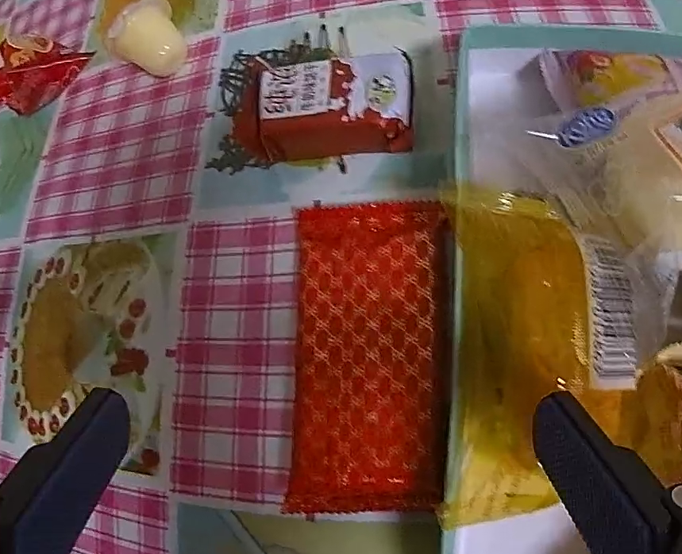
Q1. The spot at pixel (x=105, y=229) — depth (cm)?
A1. Somewhere near 23.5 centimeters.

Q2. The cup at pixel (x=148, y=40) — depth (cm)?
A2. Somewhere near 23.2 centimeters.

Q3. The red carton at pixel (x=327, y=107) — depth (cm)?
A3. Somewhere near 19.3 centimeters.

Q4. The spot at pixel (x=140, y=212) — depth (cm)?
A4. Somewhere near 23.1 centimeters.

Q5. The orange pack at pixel (x=371, y=357) — depth (cm)?
A5. Somewhere near 17.3 centimeters.

Q6. The tray at pixel (x=466, y=135) — depth (cm)?
A6. Somewhere near 17.6 centimeters.

Q7. Let me know how far beyond the spot at pixel (x=606, y=521) the spot at pixel (x=622, y=2) sits along the viewing direction. (Unit: cm)
A7. 13.2 centimeters more distance.

Q8. Quick one: depth of the spot at pixel (x=253, y=42) (cm)?
A8. I'd say 24.8 centimeters.

